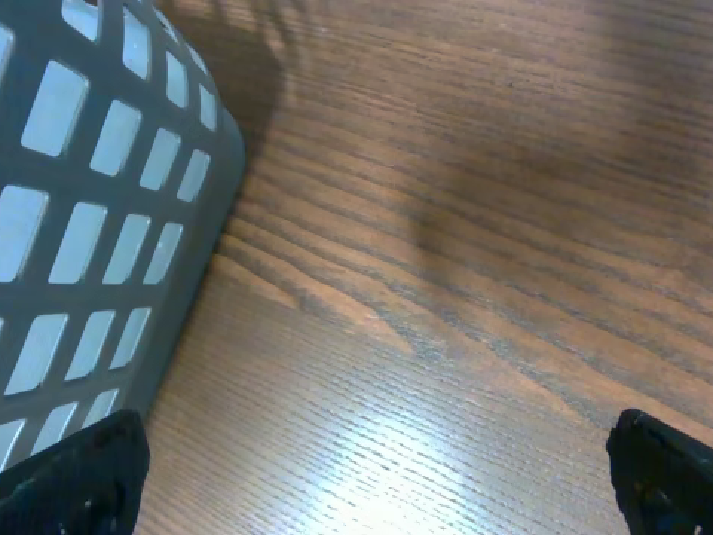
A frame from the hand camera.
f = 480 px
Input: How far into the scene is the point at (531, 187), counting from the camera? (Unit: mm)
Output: ~205mm.
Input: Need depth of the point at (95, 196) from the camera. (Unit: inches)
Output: ~6in.
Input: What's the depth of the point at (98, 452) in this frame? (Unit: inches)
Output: ~3in.
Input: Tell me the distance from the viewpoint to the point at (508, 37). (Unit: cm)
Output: ~21cm.
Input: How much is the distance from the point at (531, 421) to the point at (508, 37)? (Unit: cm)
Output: ~17cm.
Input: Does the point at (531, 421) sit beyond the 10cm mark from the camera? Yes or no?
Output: Yes.
